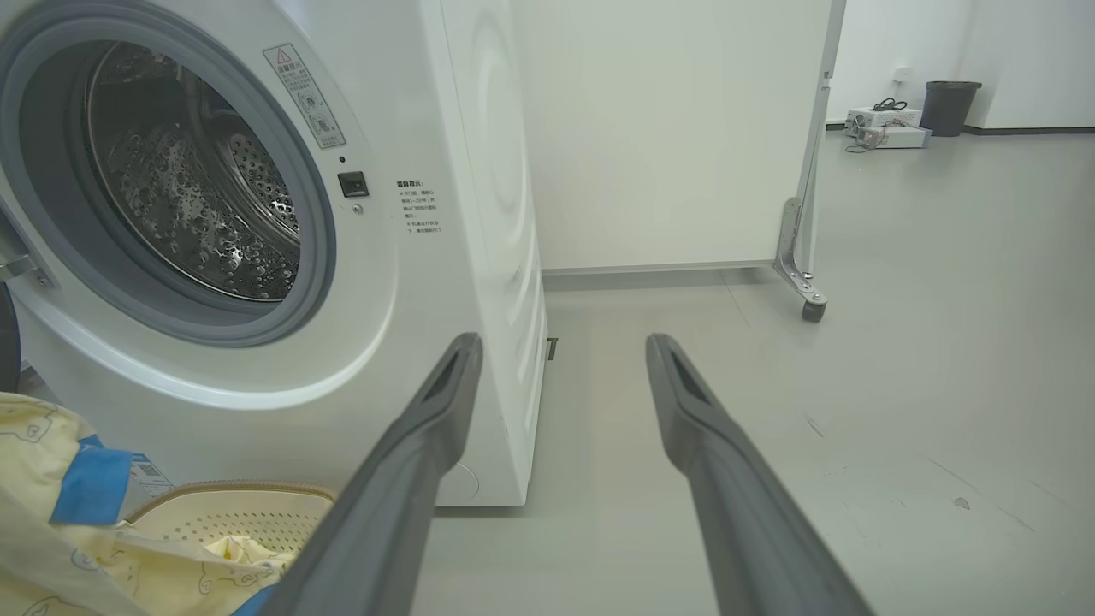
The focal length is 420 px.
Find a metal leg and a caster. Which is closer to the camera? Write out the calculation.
Metal leg: at (784, 266), depth: about 101.0 cm
Caster: at (811, 309), depth: about 90.7 cm
Comparison: 90.7 < 101.0
Answer: caster
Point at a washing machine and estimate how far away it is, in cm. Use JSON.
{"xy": [268, 225], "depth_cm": 65.2}
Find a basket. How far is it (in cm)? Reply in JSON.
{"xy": [271, 512], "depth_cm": 51.0}
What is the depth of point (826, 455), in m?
0.627
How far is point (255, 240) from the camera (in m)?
0.633
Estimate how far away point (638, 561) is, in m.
0.523
